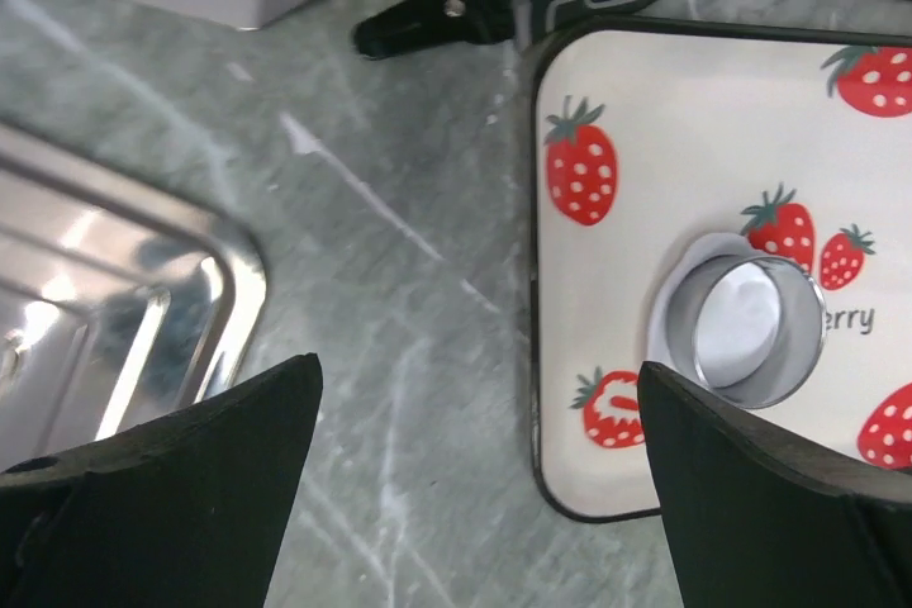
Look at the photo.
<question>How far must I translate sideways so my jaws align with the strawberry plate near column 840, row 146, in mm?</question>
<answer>Maybe 204mm right.</answer>
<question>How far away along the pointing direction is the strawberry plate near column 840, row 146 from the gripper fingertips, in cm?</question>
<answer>Around 19.6cm to go.</answer>
